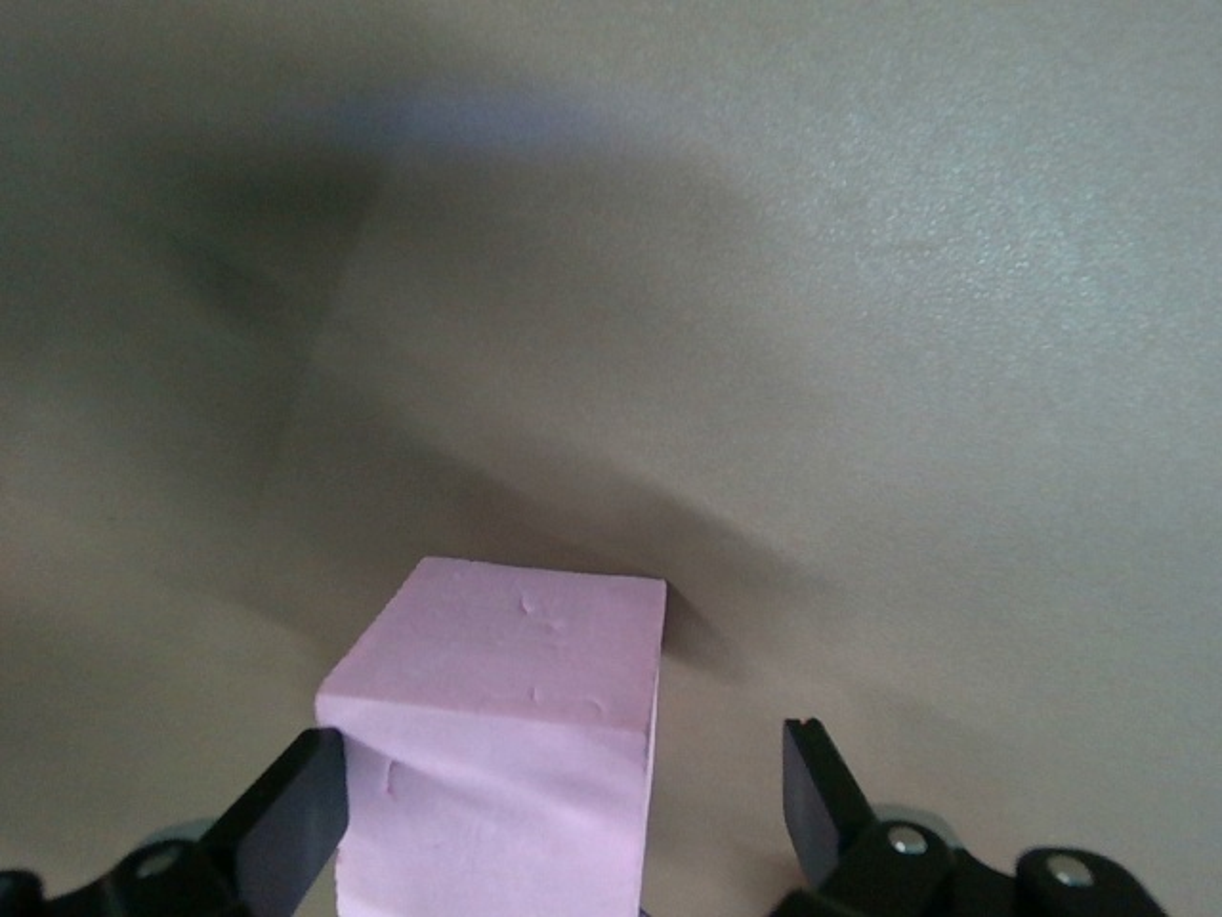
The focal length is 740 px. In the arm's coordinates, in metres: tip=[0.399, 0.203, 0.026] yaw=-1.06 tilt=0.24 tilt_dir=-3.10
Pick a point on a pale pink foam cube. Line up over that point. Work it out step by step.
Pale pink foam cube: pixel (499, 747)
Spot straight below the gripper: (566, 730)
Offset right in the image ≈ -0.008 m
Offset up in the image ≈ 0.016 m (measured parallel to the ground, though from here the point appears below the landing spot)
Image right, in the arm's axes = (cos(yaw), sin(yaw)) = (cos(-1.06), sin(-1.06)) = (0.489, -0.872)
Image up, in the arm's axes = (-sin(yaw), cos(yaw)) = (0.872, 0.489)
Move = offset right × image right + offset up × image up = -0.008 × (0.489, -0.872) + 0.016 × (0.872, 0.489) = (0.010, 0.015) m
New position = tip + move = (0.399, 0.203) + (0.010, 0.015) = (0.409, 0.218) m
Length of the move = √(0.010² + 0.015²) = 0.018 m
Lined up before the move (within 0.02 m)? 0.018 < 0.02, so yes
